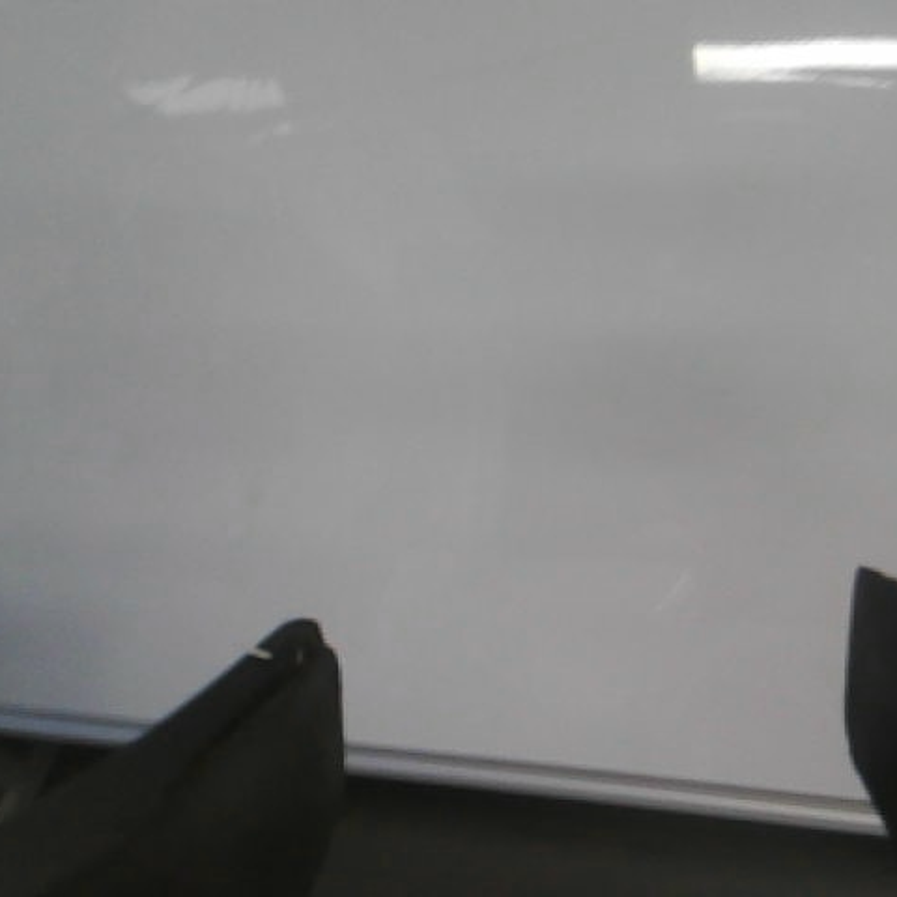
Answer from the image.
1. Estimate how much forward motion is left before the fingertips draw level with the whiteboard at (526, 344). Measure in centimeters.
roughly 28 cm
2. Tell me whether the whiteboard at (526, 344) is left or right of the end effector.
left
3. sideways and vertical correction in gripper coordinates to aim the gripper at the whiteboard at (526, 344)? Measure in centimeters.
left: 3 cm, down: 3 cm
